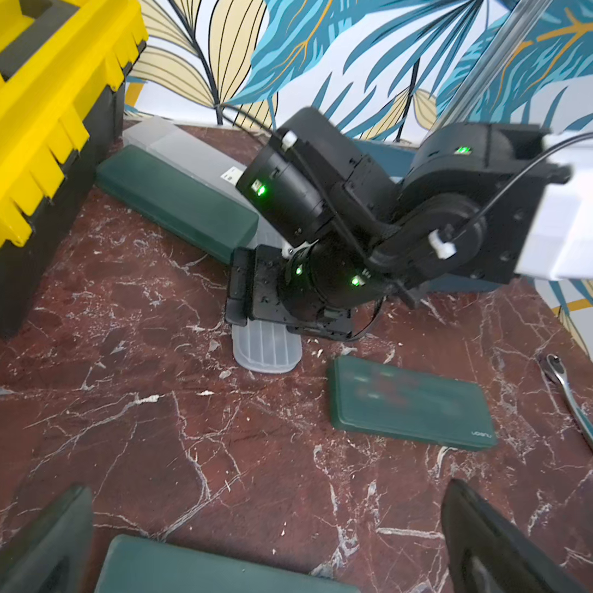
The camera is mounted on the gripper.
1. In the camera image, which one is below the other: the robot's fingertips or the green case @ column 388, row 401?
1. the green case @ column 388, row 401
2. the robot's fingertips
2
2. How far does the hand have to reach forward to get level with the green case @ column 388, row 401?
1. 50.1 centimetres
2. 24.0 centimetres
2
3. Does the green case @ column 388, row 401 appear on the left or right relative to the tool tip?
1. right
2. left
1
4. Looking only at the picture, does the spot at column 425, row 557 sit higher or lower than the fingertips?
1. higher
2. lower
2
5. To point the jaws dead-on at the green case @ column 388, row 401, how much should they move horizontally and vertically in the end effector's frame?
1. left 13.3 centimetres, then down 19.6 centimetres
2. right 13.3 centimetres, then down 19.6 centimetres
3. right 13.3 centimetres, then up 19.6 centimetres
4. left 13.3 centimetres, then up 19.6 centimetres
2
